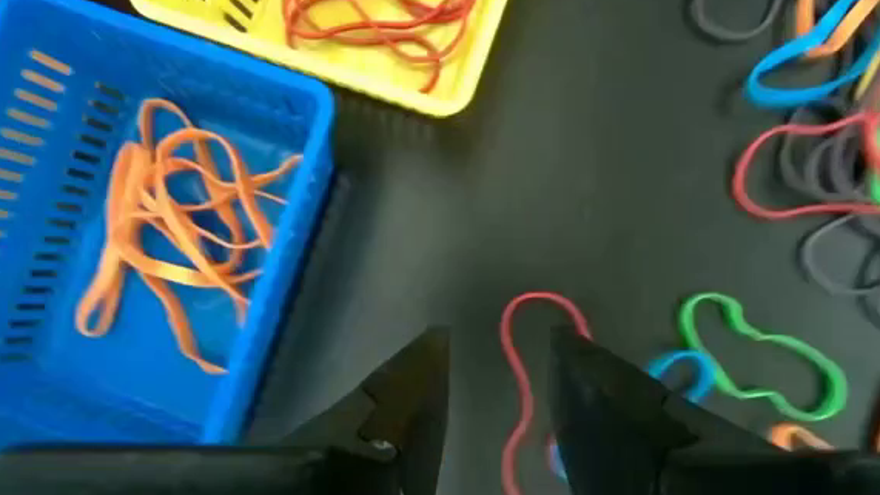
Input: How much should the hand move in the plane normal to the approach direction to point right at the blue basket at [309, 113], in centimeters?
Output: 6.0 cm left; 4.4 cm up
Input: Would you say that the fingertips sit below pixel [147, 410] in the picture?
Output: no
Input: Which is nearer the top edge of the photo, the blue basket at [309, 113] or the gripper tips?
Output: the blue basket at [309, 113]
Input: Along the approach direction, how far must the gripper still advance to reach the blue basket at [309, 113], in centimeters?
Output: 7.8 cm
